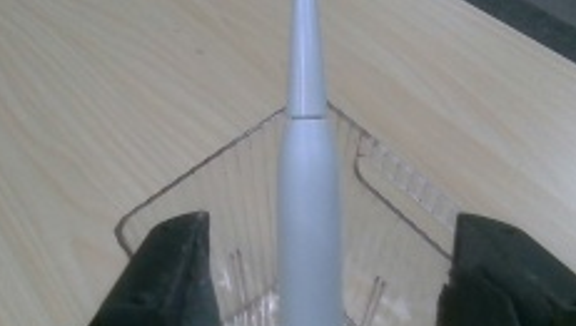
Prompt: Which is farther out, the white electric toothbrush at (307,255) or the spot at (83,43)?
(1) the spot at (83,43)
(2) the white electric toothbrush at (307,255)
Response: (1) the spot at (83,43)

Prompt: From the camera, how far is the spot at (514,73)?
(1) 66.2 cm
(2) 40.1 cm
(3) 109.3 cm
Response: (2) 40.1 cm

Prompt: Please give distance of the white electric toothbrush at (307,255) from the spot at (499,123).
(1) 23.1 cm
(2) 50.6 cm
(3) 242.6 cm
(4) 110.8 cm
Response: (1) 23.1 cm

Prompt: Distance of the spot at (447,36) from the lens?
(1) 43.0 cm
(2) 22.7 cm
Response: (1) 43.0 cm

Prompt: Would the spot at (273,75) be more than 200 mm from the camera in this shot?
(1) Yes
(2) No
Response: (1) Yes

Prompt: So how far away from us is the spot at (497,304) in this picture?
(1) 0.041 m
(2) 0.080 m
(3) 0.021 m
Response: (2) 0.080 m

